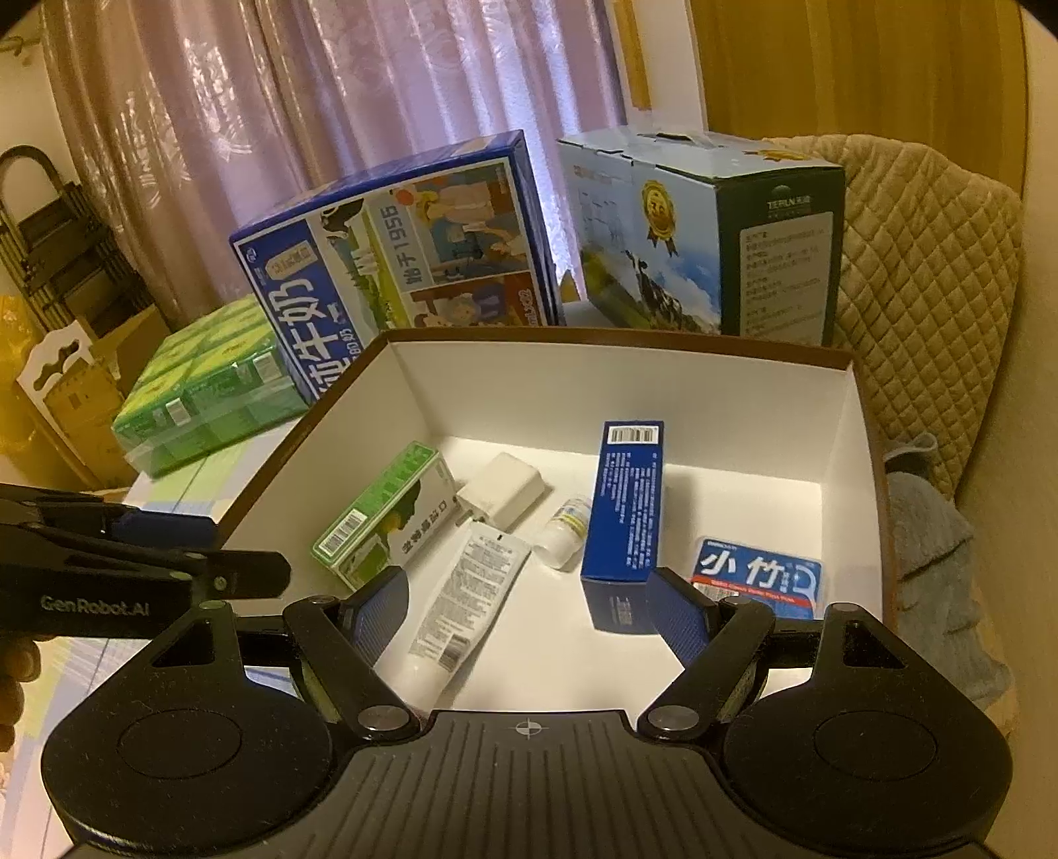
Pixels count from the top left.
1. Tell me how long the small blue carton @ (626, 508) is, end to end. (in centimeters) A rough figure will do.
About 13 centimeters, I think.
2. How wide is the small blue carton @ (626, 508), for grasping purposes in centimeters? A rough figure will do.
I'd estimate 4 centimeters.
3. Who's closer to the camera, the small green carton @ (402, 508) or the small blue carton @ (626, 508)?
I'd say the small blue carton.
